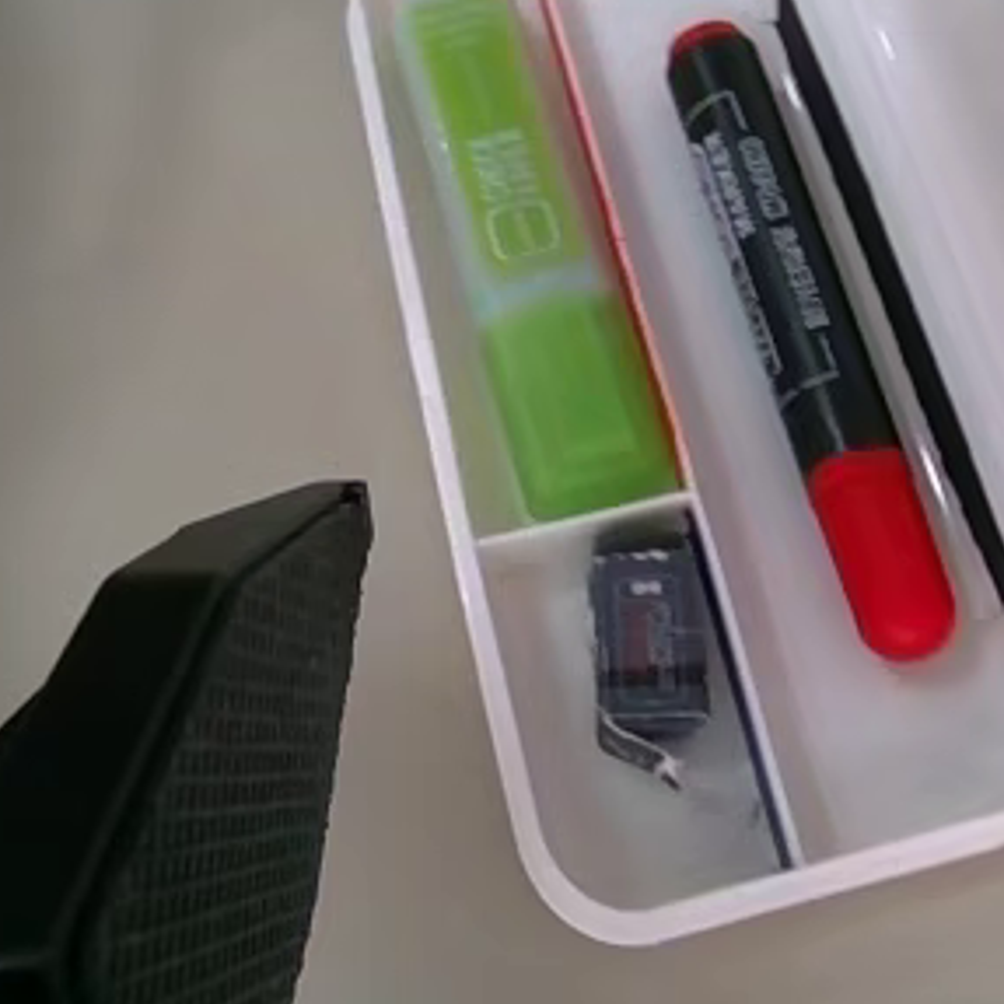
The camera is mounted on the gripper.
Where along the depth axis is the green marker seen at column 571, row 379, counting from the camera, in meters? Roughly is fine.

0.23 meters.

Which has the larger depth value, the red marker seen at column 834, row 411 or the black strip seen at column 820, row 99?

The black strip.

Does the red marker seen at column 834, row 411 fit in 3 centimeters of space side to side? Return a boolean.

True

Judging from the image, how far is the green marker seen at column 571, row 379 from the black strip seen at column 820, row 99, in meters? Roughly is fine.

0.08 meters.

